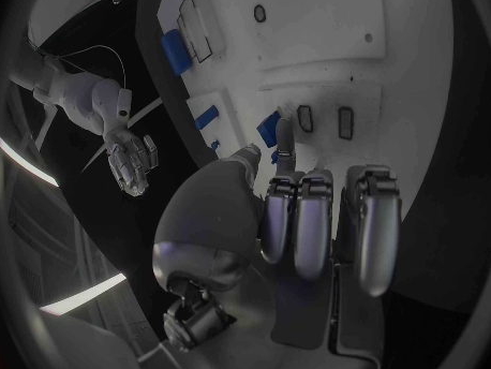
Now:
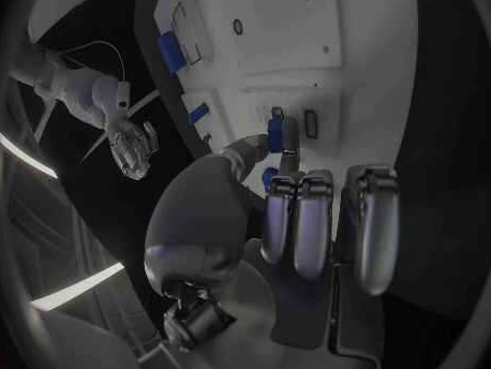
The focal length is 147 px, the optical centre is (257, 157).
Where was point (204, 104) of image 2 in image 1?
[213, 107]
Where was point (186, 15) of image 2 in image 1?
[195, 6]
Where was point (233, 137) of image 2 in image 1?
[244, 143]
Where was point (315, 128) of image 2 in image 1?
[350, 127]
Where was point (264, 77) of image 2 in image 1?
[288, 72]
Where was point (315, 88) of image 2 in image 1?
[351, 82]
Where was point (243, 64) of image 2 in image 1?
[265, 57]
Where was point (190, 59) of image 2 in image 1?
[198, 56]
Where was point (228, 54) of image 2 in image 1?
[244, 48]
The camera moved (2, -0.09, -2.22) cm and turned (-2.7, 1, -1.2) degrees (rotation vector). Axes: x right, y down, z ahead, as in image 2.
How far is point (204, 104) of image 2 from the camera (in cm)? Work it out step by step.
Match in image 1: (213, 107)
Lens distortion: too large to triangulate
Depth by eye ≈ 23.0 cm
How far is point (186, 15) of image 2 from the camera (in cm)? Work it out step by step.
Match in image 1: (195, 6)
Lens distortion: too large to triangulate
Depth by eye ≈ 13.2 cm
